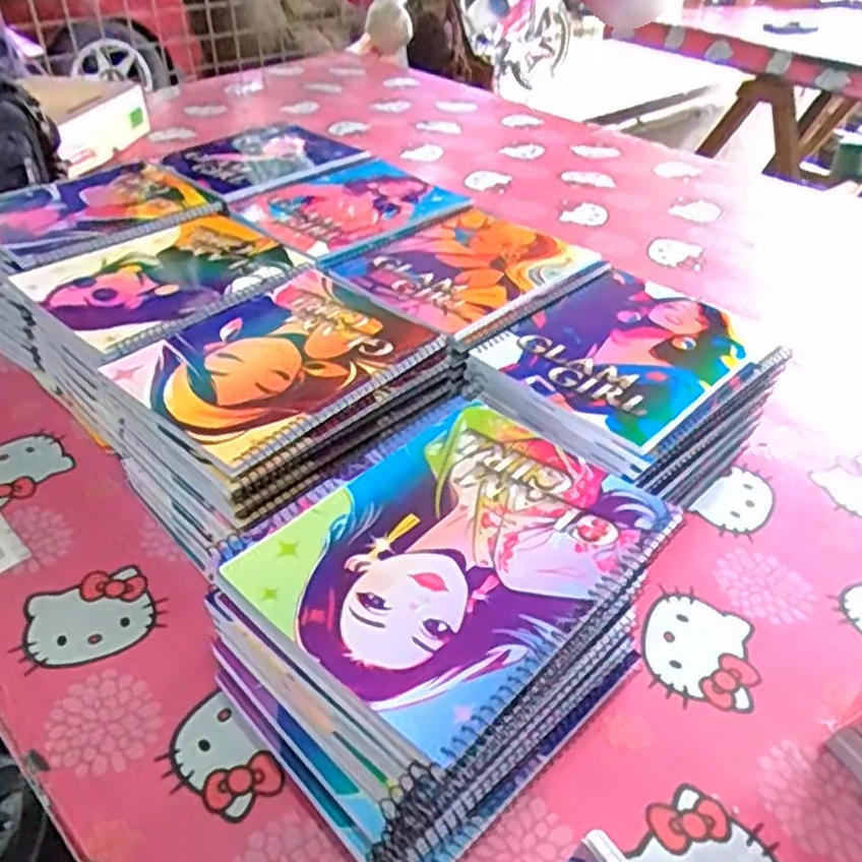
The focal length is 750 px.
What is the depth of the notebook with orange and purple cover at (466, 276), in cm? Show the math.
Opposite edges: (329, 271), (601, 258)
True size ≈ 24.0 cm
Apparent size = √((601 - 329)² + (271 - 258)²) = 272 px
Distance = focal length · true size / apparent size = 750 · 24.0 / 272 = 66.2 cm
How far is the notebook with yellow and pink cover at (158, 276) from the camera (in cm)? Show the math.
Opposite edges: (46, 328), (290, 249)
True size ≈ 21.4 cm
Apparent size = √((290 - 46)² + (328 - 249)²) = 256 px
Distance = focal length · true size / apparent size = 750 · 21.4 / 256 = 62.7 cm
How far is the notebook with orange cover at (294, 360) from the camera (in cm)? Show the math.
Opposite edges: (101, 371), (444, 342)
True size ≈ 24.9 cm
Apparent size = √((444 - 101)² + (371 - 342)²) = 344 px
Distance = focal length · true size / apparent size = 750 · 24.9 / 344 = 54.3 cm
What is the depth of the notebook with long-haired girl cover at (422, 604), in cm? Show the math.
Opposite edges: (319, 687), (580, 457)
True size ≈ 18.1 cm
Apparent size = √((580 - 319)² + (687 - 457)²) = 348 px
Distance = focal length · true size / apparent size = 750 · 18.1 / 348 = 39.0 cm
